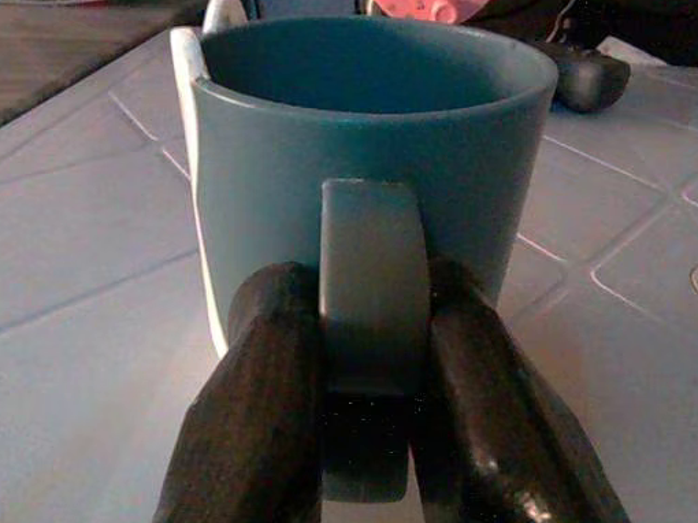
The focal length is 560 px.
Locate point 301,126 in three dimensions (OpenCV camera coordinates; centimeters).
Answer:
(-0.7, -2.1, 8.5)

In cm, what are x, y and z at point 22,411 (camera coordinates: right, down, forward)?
(-9.4, 4.3, 15.4)

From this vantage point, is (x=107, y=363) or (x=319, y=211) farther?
(x=107, y=363)

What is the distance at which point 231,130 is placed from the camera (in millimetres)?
92

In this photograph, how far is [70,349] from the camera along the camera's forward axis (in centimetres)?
17.7

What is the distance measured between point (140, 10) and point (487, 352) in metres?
0.61

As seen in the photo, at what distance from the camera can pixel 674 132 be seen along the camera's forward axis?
0.38 m

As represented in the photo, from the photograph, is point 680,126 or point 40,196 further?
point 680,126

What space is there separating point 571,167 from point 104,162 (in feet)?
0.87

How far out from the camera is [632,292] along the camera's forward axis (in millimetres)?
224

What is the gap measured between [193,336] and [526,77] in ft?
0.42

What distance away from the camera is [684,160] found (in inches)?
13.35

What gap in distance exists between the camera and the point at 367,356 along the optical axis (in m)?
0.07

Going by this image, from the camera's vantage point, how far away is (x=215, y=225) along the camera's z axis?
0.11m

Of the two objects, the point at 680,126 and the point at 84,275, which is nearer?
the point at 84,275

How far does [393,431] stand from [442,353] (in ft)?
0.06

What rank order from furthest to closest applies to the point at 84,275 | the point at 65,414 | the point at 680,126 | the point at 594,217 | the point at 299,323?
the point at 680,126 → the point at 594,217 → the point at 84,275 → the point at 65,414 → the point at 299,323

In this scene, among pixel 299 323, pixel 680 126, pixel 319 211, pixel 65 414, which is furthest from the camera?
pixel 680 126

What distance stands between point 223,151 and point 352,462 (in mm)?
56

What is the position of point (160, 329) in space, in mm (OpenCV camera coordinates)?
(-65, 23, 188)

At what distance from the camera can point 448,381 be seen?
66 mm

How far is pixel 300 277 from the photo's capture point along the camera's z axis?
82mm
